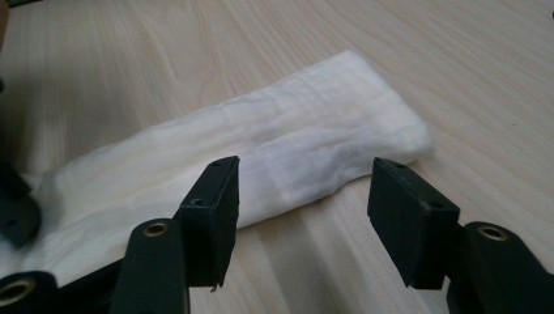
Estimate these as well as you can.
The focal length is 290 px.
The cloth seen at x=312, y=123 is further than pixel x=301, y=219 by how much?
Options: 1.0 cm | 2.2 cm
2.2 cm
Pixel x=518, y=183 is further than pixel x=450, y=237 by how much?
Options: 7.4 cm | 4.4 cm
7.4 cm
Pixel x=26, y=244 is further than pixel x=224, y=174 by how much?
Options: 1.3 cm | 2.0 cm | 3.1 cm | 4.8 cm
4.8 cm
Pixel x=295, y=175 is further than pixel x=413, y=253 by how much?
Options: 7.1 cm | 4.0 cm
7.1 cm
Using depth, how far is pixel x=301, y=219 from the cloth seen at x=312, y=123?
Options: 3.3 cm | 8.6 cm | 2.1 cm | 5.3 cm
5.3 cm
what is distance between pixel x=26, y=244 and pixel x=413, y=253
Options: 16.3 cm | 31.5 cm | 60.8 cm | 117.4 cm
16.3 cm
